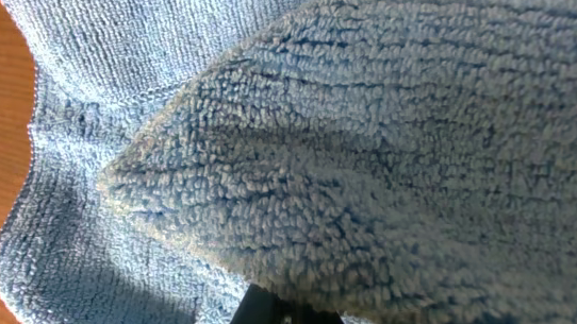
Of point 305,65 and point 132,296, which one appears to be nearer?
point 305,65

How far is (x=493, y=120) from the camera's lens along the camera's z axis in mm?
81

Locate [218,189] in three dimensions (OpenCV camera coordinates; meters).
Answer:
(-0.017, 0.007, 0.083)

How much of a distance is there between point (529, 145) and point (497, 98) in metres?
0.013

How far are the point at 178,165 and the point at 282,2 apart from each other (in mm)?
62

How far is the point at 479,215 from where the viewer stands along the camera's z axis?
0.084m

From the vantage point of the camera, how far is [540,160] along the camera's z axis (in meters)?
0.080

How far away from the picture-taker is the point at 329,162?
0.088 metres

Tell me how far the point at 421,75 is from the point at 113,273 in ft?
0.449

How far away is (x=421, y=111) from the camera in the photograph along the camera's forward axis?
85 mm

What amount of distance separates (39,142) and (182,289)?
0.289ft

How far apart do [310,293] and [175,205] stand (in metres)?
0.039

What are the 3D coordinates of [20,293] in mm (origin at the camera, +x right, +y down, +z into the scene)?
(-103, 51, 130)

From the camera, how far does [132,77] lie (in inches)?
4.97

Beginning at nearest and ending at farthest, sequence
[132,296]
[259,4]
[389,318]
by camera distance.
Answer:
1. [389,318]
2. [259,4]
3. [132,296]

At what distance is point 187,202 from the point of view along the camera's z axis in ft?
0.278

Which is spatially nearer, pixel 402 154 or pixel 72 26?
pixel 402 154

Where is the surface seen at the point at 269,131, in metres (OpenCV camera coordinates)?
(-0.005, -0.008, 0.089)

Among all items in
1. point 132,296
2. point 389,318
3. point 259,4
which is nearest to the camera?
point 389,318

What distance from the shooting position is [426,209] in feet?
0.281

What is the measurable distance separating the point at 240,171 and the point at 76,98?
9.8cm

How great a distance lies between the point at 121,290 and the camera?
0.459 feet

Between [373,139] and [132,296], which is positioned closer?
[373,139]
